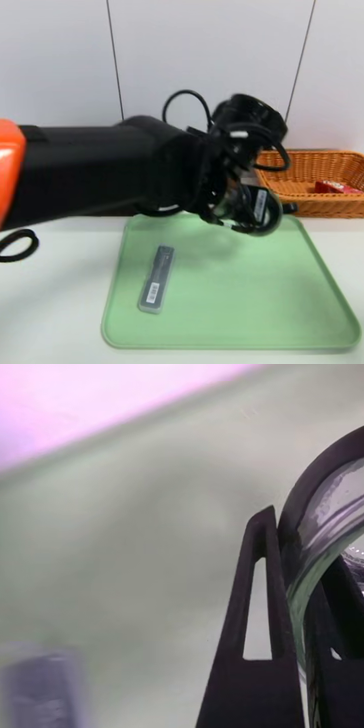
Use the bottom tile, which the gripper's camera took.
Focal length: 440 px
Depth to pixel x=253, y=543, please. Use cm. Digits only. 9.8
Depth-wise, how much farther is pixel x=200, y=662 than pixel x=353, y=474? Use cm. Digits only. 14.1
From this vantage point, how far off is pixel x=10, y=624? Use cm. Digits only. 24.5
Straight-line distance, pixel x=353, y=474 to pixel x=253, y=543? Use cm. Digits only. 2.8
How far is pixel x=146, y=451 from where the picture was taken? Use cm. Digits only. 25.1
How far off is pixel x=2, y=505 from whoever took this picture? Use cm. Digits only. 25.2
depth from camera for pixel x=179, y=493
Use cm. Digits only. 24.7
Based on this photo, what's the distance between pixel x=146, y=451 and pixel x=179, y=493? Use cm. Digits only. 3.0
